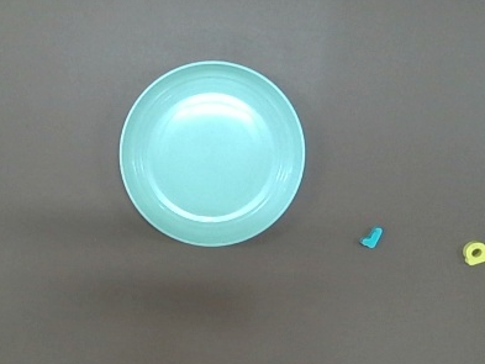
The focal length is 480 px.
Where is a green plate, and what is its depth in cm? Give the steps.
Position in the image: (211, 156)
Opposite edges: (119, 154), (305, 154)
Apparent size = 305 − 119 = 186 px
Actual size ≈ 19.9 cm
Distance = focal length × actual size / apparent size = 480 × 19.9 / 186 = 51.4 cm
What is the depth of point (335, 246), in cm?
54.8
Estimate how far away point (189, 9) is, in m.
0.51
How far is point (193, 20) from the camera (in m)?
0.51
